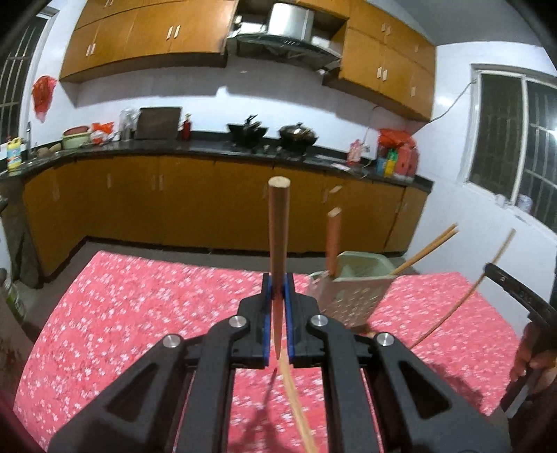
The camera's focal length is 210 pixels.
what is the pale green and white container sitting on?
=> it's sitting on the red floral tablecloth.
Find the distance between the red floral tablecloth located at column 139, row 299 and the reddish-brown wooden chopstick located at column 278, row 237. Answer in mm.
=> 375 mm
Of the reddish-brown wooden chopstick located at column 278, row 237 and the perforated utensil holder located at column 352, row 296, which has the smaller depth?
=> the reddish-brown wooden chopstick
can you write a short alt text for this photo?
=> a robot gripper holds a wooden stick upright over a patterned table in a kitchen.
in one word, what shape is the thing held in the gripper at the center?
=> stick
